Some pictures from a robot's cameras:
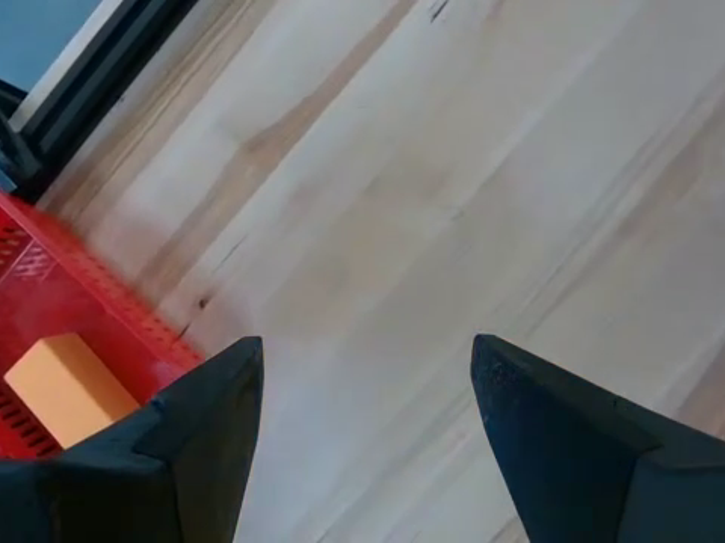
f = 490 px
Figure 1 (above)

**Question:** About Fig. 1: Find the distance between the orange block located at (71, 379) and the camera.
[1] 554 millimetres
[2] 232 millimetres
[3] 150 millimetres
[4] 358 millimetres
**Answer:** [2]

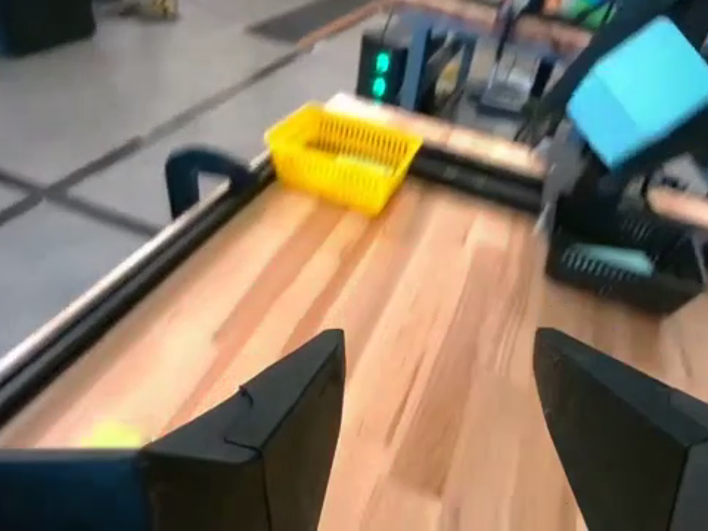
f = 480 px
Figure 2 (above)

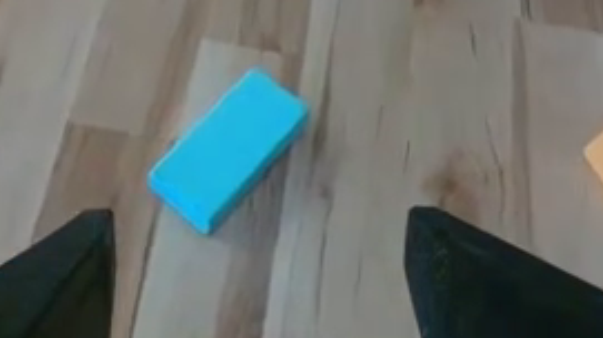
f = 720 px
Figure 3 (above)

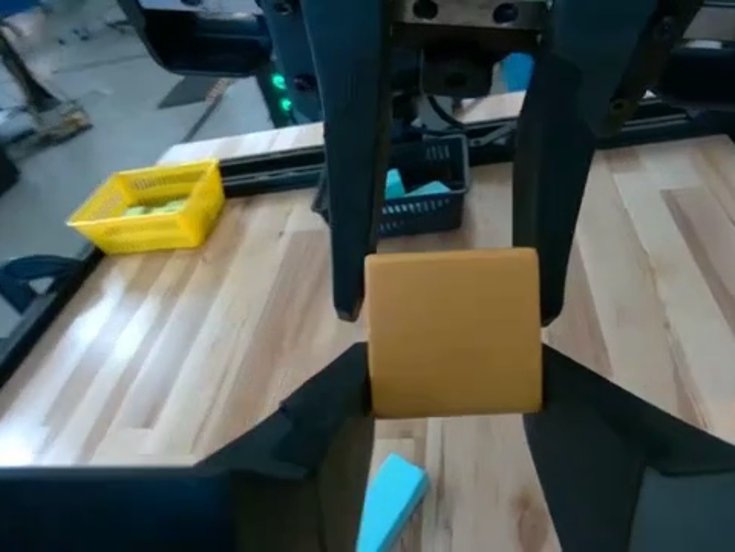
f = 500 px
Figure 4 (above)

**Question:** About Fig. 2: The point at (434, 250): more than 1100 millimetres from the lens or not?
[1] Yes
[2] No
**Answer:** [2]

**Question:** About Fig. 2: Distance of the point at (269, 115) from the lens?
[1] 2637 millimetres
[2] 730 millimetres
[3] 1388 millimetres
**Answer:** [1]

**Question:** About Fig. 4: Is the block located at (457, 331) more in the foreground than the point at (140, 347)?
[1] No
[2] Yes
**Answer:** [2]

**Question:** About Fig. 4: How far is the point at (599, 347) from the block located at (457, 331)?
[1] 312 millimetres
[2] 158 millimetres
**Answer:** [1]

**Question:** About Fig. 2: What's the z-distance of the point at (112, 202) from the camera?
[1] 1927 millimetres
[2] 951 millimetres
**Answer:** [1]

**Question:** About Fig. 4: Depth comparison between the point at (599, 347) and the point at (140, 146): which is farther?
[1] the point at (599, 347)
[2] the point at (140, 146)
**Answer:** [2]

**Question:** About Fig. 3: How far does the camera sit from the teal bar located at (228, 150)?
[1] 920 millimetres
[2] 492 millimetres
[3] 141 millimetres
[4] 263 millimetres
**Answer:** [4]

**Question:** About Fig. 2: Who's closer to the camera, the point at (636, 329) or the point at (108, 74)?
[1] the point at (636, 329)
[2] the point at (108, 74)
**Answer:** [1]

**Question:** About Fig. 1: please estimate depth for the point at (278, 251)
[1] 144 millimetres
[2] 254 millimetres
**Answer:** [2]

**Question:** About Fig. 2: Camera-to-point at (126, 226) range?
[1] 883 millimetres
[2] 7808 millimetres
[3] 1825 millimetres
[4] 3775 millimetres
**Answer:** [3]

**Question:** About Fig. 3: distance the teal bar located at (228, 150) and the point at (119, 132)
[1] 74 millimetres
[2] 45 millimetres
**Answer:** [2]

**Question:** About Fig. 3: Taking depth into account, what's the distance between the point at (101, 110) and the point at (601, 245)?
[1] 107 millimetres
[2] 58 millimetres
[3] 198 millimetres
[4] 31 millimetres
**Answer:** [3]

